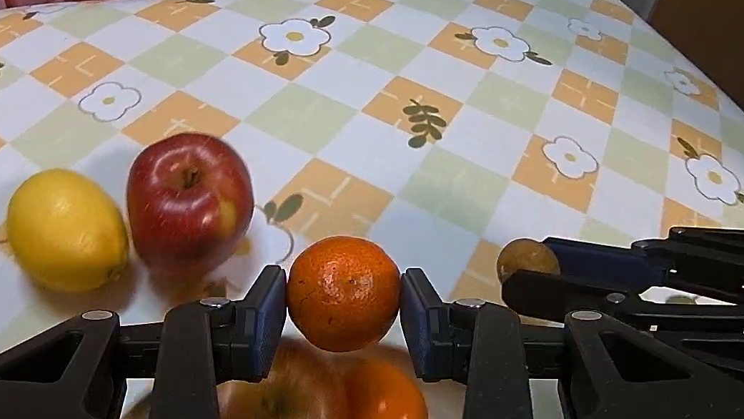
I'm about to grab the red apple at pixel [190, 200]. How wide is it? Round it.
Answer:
I'd say 2 inches.
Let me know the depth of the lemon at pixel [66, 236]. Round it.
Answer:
I'd say 8 inches.
